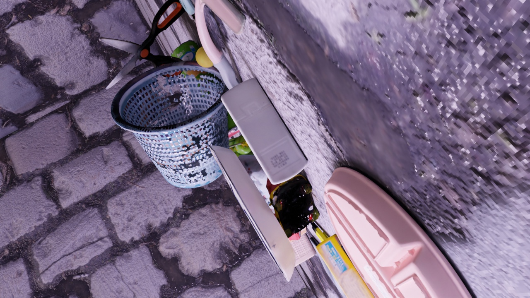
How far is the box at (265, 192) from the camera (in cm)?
74.6
